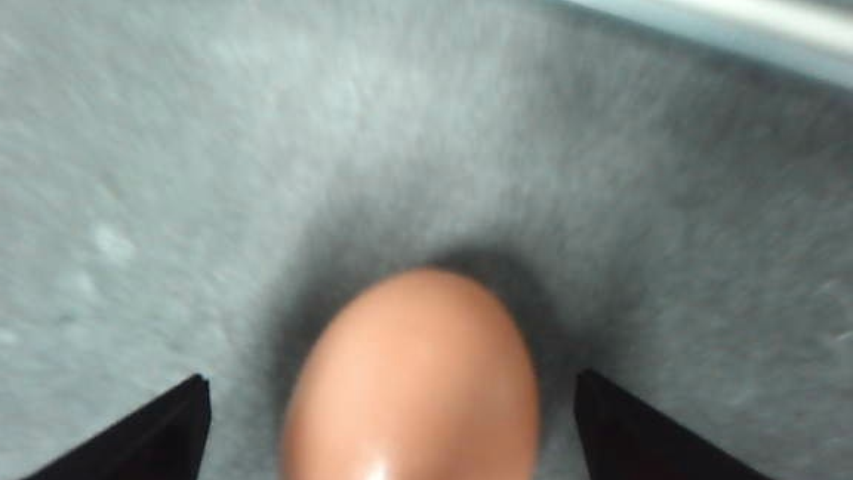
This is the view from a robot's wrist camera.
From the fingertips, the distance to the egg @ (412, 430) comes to 2 centimetres.
